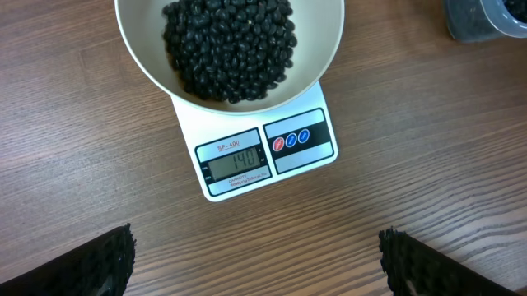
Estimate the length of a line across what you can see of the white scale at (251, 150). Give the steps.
True size ~ 15.2 cm
Edge pixels: (189, 152), (326, 106)
Size in the image = sqrt((326 - 189)**2 + (152 - 106)**2) = 145 px
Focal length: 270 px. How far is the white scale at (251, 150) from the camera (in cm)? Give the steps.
Depth = focal length * true size / size in the image = 270 * 15.2 / 145 = 28.3 cm
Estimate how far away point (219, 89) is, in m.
0.243
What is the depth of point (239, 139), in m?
0.276
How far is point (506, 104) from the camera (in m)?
0.343
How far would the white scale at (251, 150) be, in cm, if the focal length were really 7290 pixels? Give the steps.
Depth = focal length * true size / size in the image = 7290 * 15.2 / 145 = 764.2 cm
